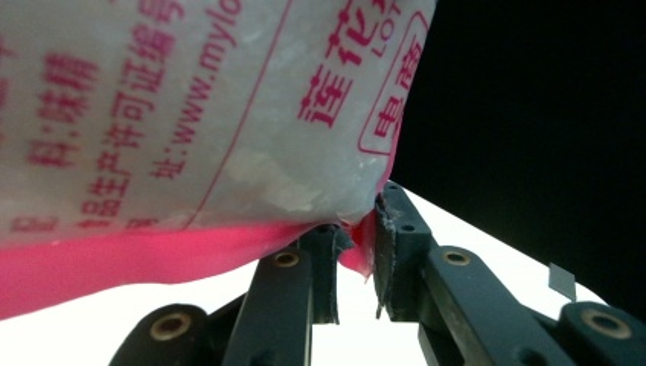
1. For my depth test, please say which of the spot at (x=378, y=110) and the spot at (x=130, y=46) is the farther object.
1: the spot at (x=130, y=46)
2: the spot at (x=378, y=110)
2
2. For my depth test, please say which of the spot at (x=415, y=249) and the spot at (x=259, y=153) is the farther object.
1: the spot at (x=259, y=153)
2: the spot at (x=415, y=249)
2
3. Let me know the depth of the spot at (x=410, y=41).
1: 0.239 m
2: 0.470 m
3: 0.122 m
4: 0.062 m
4
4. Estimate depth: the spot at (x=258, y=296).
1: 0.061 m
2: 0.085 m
1
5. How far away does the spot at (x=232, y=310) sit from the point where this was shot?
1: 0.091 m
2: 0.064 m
2
